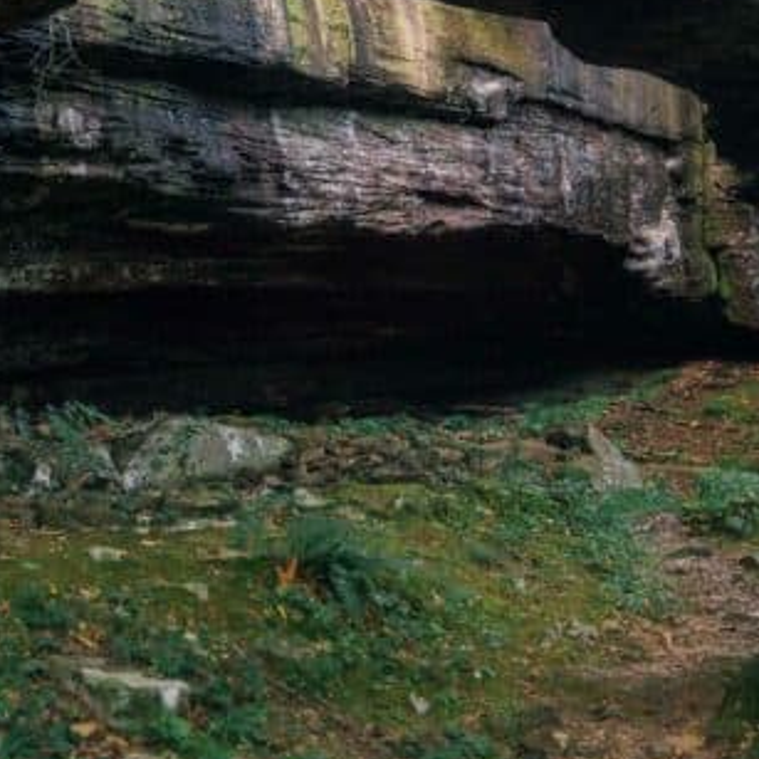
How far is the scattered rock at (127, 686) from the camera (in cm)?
418.0
